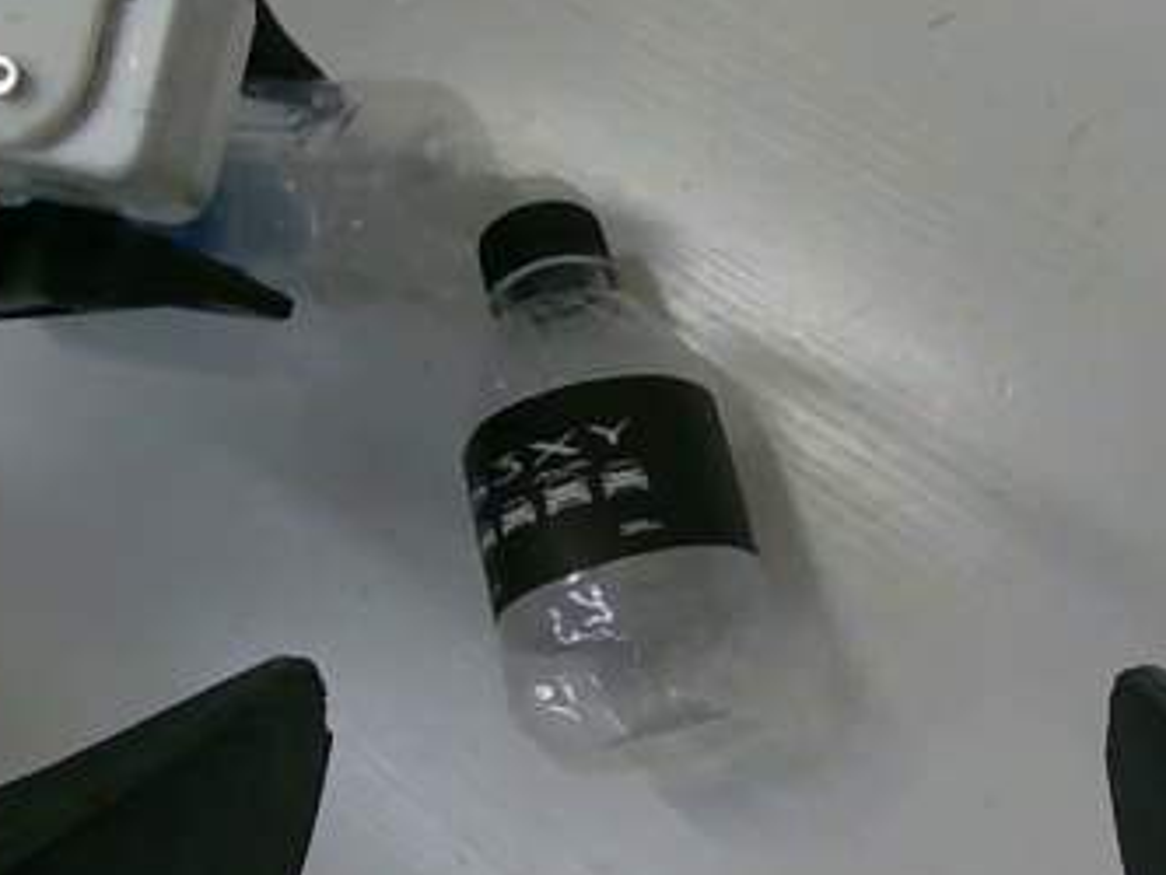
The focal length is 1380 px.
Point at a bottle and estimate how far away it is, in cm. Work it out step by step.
Pixel: (628, 579)
Endpoints: (470, 508), (731, 455)
Span in pixels = sqrt((731 - 470)^2 + (508 - 455)^2) = 266 px
True span: about 5.9 cm
Depth = focal length * true span / span in pixels = 1380 * 5.9 / 266 = 30.6 cm
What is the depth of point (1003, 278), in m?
0.332
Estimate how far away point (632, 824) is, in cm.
34.1
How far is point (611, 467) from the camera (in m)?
0.291
